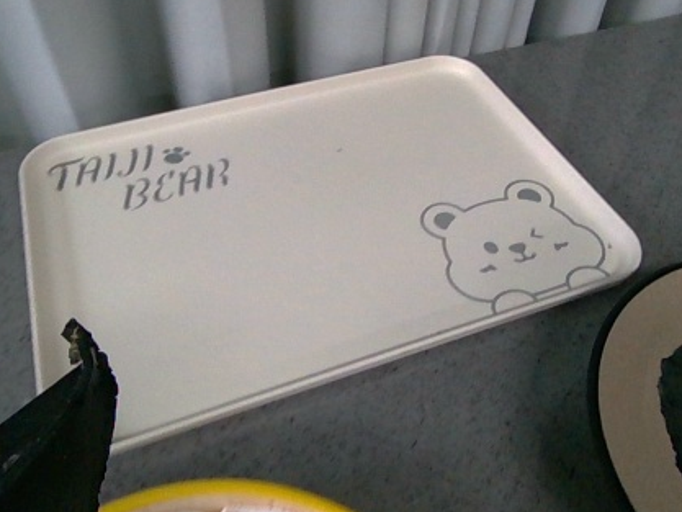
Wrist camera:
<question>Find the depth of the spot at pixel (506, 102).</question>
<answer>Approximately 0.550 m.</answer>
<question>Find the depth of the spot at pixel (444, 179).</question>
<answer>Approximately 0.502 m.</answer>
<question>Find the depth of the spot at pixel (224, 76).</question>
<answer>Approximately 0.547 m.</answer>
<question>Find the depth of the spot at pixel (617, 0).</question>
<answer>Approximately 0.667 m.</answer>
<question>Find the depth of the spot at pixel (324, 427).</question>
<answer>Approximately 0.351 m.</answer>
